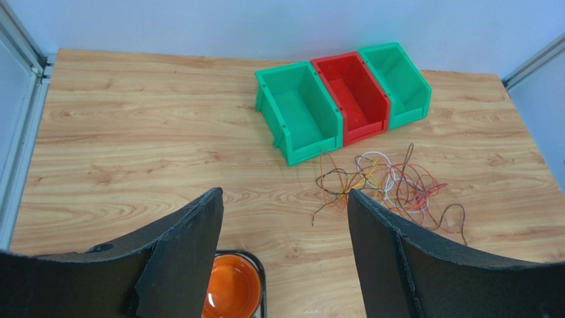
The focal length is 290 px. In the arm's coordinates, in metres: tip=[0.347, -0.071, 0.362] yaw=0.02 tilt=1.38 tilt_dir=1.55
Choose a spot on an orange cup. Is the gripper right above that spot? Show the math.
Orange cup: at (234, 285)
Where the gripper would land: (240, 275)
Offset right in the picture ≈ -0.007 m
Offset up in the picture ≈ -0.014 m
Picture right, in the arm's axes = (cos(yaw), sin(yaw)) = (cos(0.02), sin(0.02)) = (1.000, 0.020)
Picture up, in the arm's axes = (-sin(yaw), cos(yaw)) = (-0.020, 1.000)
Move = offset right · picture right + offset up · picture up = -0.007 · (1.000, 0.020) + (-0.014) · (-0.020, 1.000) = (-0.007, -0.014) m
Goal = tip + move = (0.347, -0.071) + (-0.007, -0.014) = (0.340, -0.085) m
Length of the move = √((-0.007)² + (-0.014)²) = 0.016 m
Lined up (within 0.02 m)? 0.016 < 0.02, so yes
